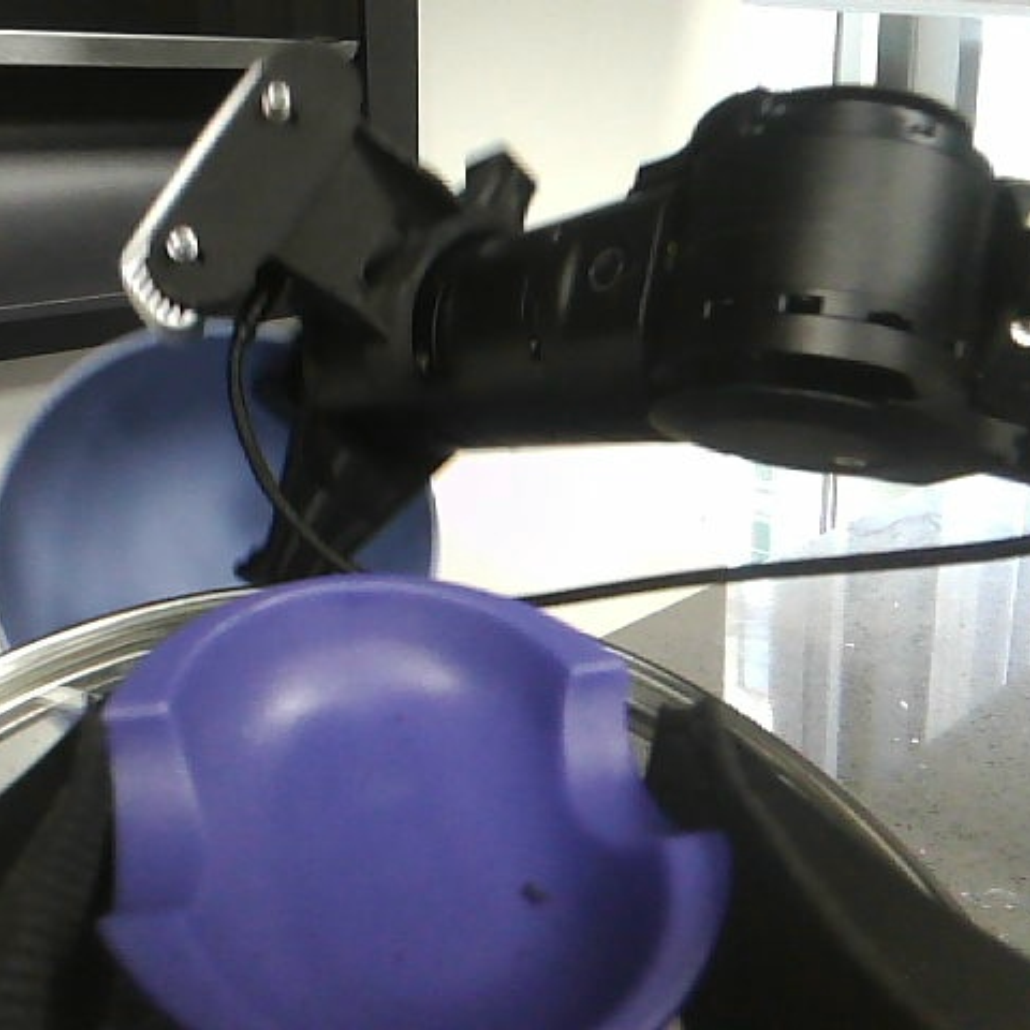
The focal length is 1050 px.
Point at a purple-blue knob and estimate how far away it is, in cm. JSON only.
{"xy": [408, 816], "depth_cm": 10.9}
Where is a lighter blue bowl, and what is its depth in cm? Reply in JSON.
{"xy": [131, 494], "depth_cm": 34.5}
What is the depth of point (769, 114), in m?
0.201
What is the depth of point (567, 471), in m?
0.784
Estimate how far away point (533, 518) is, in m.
0.770
